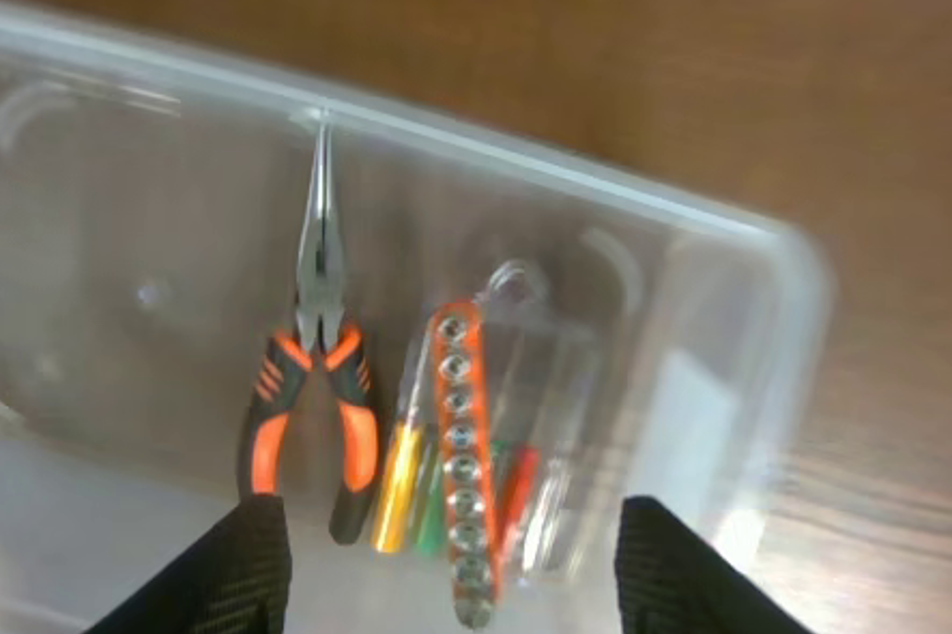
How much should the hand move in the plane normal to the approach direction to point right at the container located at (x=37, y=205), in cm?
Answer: Left by 18.0 cm and down by 2.6 cm
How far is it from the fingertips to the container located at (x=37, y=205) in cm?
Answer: Approximately 27.9 cm
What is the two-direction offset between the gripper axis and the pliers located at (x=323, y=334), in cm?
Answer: Left by 5.0 cm and down by 6.4 cm
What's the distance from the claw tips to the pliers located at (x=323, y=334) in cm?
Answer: Approximately 18.5 cm
